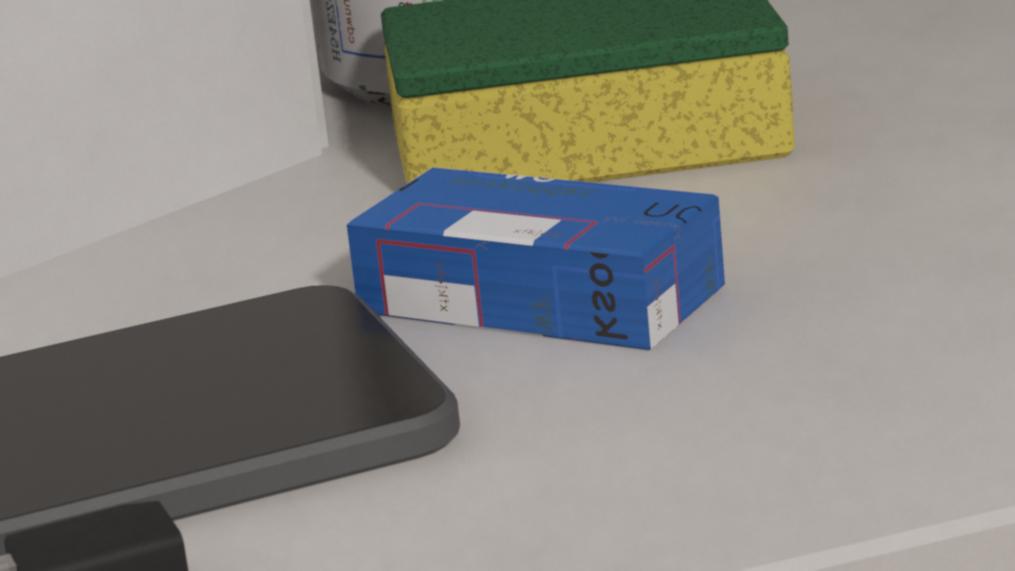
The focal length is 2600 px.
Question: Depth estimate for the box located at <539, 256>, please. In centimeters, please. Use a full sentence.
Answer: The box located at <539, 256> appears at a camera distance of 51.0 centimeters.

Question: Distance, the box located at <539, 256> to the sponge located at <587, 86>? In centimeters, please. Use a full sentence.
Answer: The direct distance between the box located at <539, 256> and the sponge located at <587, 86> works out to 8.8 centimeters.

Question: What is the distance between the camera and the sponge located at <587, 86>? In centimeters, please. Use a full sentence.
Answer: The camera depth at the sponge located at <587, 86> is 58.8 centimeters.

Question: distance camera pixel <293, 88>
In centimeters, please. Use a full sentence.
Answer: Measured from the camera, pixel <293, 88> is 62.7 centimeters away.

